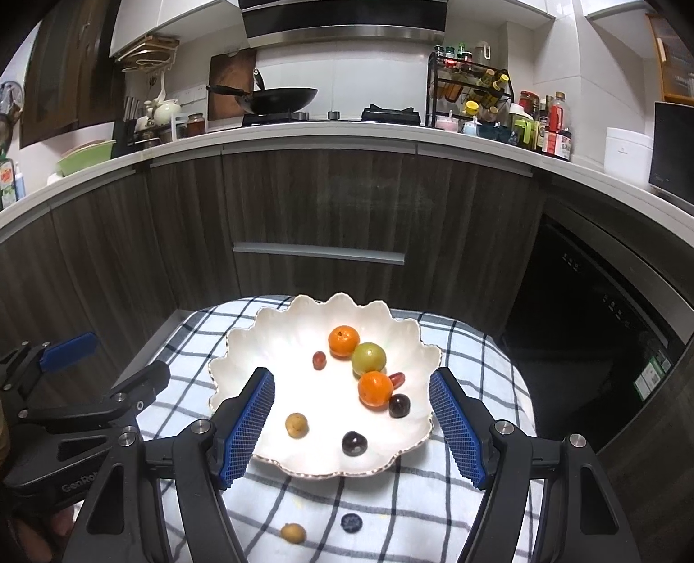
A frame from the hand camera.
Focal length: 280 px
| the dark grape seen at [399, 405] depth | 12 inches |
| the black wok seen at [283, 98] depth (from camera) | 32 inches |
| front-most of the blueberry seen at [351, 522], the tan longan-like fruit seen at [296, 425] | the blueberry |
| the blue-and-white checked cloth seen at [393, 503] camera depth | 9 inches |
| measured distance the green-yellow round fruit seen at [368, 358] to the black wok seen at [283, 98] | 37 inches |
